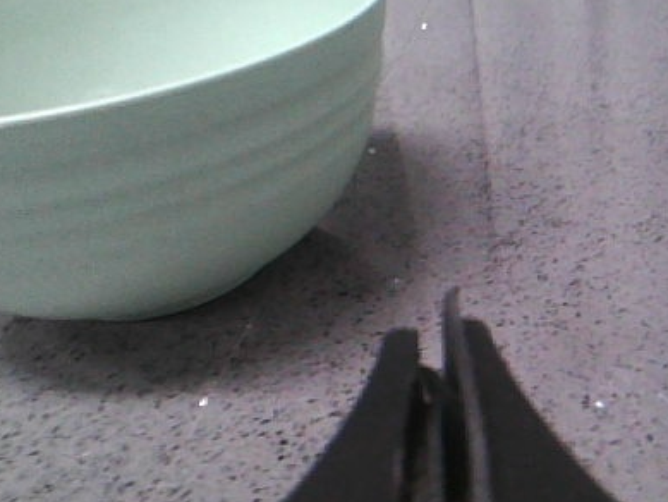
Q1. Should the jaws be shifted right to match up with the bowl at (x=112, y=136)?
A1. No

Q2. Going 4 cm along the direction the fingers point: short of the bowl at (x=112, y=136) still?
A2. Yes

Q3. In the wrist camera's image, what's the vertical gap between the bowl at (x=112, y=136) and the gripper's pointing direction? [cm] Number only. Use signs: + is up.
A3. +0.2

